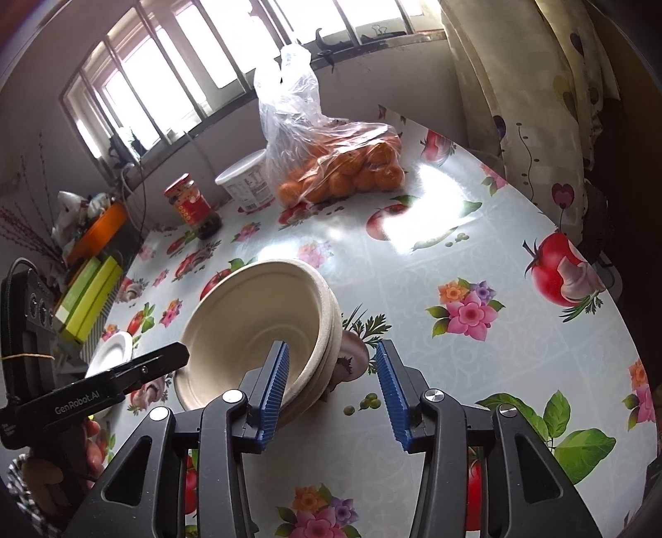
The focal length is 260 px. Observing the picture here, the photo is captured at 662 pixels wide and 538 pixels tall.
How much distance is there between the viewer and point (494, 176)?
8.52 inches

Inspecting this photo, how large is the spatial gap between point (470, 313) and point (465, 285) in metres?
0.027

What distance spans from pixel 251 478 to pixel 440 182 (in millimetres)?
368

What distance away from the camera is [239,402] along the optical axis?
0.071 metres

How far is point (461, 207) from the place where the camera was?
0.243 meters

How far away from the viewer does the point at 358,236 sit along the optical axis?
27.9 centimetres

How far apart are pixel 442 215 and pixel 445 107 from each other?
44.9cm

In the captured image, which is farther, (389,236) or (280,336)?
(389,236)

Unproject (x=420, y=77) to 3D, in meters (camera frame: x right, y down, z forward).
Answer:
(0.210, -0.479, 0.425)

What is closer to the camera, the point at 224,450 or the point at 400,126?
the point at 224,450

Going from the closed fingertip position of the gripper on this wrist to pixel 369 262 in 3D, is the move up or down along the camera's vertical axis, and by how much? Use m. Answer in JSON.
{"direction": "up", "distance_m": 0.056}

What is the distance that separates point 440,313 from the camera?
17.8 centimetres

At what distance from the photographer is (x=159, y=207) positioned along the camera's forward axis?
646mm

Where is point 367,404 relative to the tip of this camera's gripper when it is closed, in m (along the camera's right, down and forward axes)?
(0.024, 0.046, 0.027)

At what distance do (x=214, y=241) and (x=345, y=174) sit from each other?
28.4cm

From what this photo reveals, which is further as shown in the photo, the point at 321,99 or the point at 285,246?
the point at 321,99

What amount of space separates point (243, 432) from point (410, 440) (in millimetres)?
51

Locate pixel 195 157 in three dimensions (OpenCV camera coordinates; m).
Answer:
(-0.368, -0.339, 0.564)

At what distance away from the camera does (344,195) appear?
34.8 cm

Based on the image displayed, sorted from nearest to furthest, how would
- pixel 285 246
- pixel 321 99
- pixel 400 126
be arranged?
pixel 285 246, pixel 400 126, pixel 321 99

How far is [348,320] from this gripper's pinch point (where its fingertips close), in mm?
81

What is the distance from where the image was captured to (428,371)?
0.504 ft

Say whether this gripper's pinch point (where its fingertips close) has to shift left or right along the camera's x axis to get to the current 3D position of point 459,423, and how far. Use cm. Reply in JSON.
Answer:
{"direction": "right", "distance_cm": 3.9}

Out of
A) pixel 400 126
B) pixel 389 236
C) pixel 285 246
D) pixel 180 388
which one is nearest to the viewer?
pixel 180 388

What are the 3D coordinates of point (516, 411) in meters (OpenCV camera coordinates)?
(0.065, 0.045, 0.063)

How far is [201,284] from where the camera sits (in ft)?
1.168

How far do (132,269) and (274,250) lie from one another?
0.470 m
